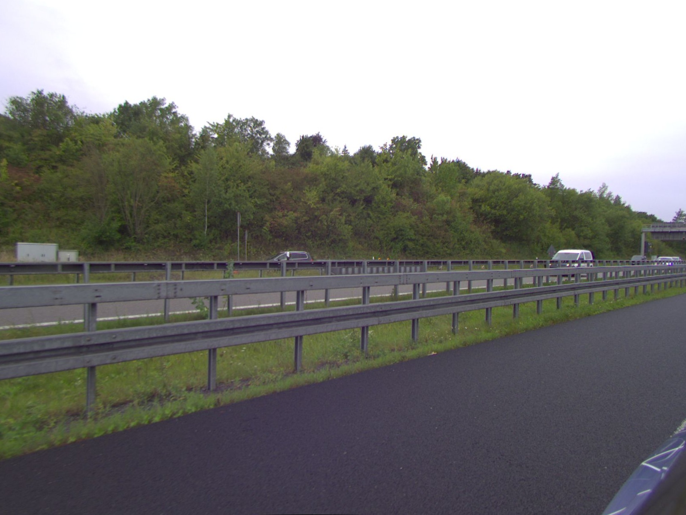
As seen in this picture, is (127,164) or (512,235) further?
(512,235)

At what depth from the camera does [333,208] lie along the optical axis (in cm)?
4501

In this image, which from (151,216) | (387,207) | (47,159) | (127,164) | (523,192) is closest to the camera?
(127,164)

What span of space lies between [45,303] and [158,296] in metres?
1.03

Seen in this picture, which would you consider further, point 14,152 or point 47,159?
point 47,159

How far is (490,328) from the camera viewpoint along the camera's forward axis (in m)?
8.79

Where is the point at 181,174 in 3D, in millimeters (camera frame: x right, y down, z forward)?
(-16870, -8322, 43325)

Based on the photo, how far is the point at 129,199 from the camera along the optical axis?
35096 mm

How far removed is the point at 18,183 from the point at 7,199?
1698mm

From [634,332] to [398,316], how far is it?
5.25m

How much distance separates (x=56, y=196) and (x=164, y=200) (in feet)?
29.8

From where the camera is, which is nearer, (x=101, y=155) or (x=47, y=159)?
(x=101, y=155)

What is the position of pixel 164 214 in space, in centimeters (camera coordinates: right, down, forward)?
(-1676, -387, 3896)

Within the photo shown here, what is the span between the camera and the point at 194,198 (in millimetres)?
36259

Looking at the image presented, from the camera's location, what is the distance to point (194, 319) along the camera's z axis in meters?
7.87

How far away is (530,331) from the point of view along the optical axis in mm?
8722

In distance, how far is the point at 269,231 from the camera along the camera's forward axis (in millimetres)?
39396

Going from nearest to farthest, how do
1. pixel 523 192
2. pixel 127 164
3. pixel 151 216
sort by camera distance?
pixel 127 164
pixel 151 216
pixel 523 192

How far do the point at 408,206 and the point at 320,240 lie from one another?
1263 cm

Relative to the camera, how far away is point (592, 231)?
7699 centimetres

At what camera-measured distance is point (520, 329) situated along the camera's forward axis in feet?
29.2

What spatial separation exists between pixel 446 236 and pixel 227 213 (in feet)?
85.6

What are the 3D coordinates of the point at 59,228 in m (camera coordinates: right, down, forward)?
(-24.14, -2.38, 34.66)
